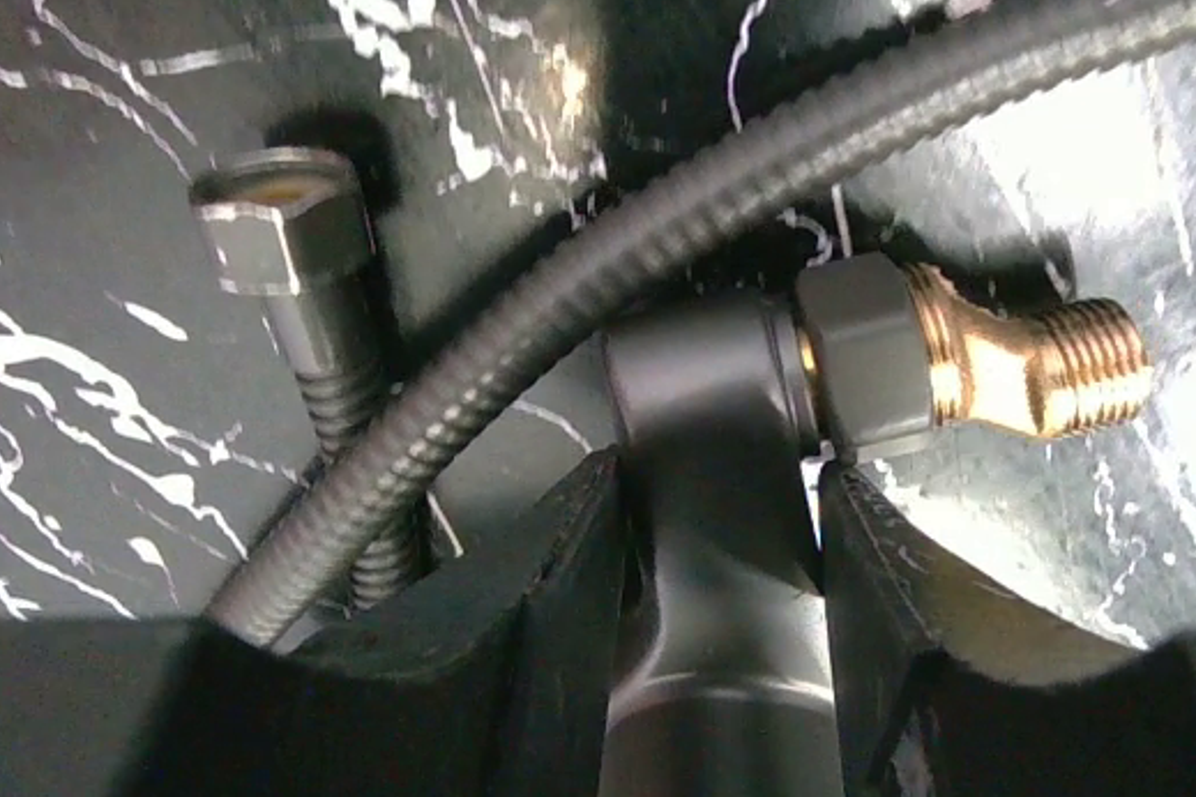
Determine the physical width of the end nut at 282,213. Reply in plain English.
Side to side, the width of the end nut at 282,213 is about 2.1cm.

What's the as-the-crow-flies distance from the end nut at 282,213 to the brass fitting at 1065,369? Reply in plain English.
The 3D distance between the end nut at 282,213 and the brass fitting at 1065,369 comes to 11.1cm.

